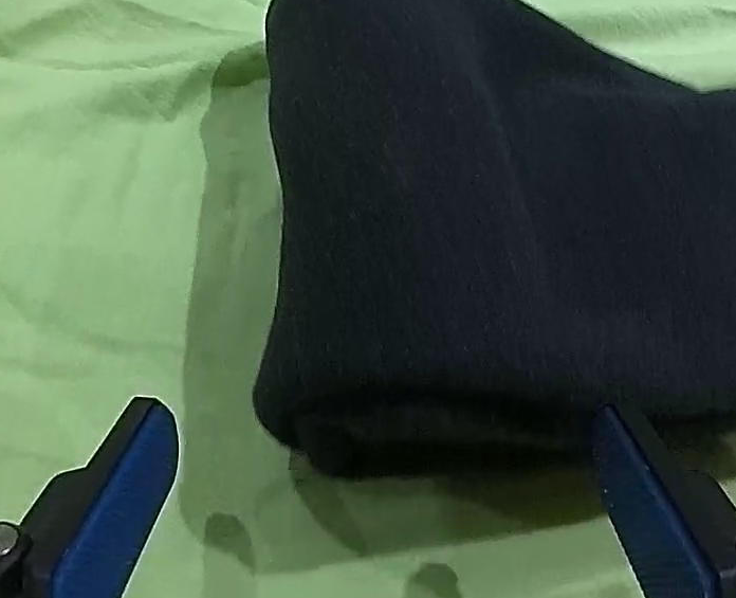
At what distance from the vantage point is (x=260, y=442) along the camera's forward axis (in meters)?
0.154

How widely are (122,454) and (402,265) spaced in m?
0.058

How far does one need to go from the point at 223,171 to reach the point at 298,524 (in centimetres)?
10.9

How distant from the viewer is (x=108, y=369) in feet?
0.495

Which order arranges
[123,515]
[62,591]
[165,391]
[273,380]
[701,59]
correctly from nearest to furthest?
[62,591]
[123,515]
[273,380]
[165,391]
[701,59]

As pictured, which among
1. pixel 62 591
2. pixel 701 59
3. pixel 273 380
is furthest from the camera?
pixel 701 59

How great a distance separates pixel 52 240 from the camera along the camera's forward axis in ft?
0.539

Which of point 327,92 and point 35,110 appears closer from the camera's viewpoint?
point 327,92

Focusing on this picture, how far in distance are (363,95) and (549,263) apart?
0.179 feet

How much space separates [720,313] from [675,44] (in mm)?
240

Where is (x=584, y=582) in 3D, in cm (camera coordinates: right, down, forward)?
(5.7, 7.8, 15.8)

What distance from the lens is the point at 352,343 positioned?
0.365 feet

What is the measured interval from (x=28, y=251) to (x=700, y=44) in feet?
1.199

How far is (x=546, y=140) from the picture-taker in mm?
161

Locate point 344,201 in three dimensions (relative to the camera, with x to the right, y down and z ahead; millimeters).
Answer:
(-5, -19, 124)

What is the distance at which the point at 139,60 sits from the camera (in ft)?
0.686

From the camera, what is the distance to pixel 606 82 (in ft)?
0.627

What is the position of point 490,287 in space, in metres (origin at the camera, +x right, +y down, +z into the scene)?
(0.022, -0.002, 0.118)

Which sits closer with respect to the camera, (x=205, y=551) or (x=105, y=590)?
(x=105, y=590)

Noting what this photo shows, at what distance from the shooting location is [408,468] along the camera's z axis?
0.523ft

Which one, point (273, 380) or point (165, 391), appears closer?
point (273, 380)

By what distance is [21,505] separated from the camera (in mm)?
125
